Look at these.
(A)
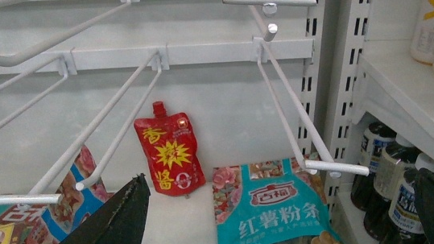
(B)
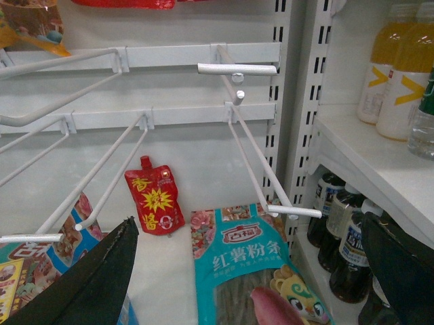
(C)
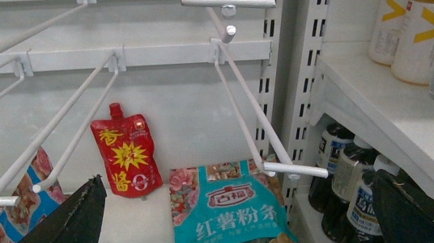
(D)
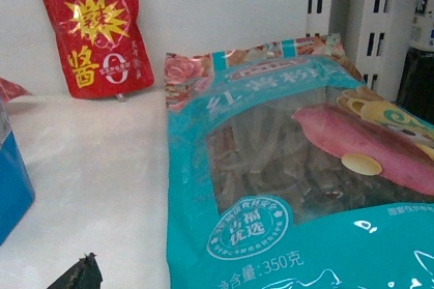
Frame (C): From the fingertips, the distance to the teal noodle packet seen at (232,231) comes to 38.3 cm.
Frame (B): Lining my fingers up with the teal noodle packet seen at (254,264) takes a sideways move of 4.5 cm to the right.
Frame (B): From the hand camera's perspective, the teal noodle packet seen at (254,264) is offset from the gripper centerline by 29.4 cm down.
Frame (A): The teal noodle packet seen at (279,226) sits 38.6 cm from the gripper's fingertips.
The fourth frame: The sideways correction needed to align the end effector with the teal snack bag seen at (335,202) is 4.2 cm to the right.
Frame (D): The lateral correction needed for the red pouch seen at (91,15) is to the left.
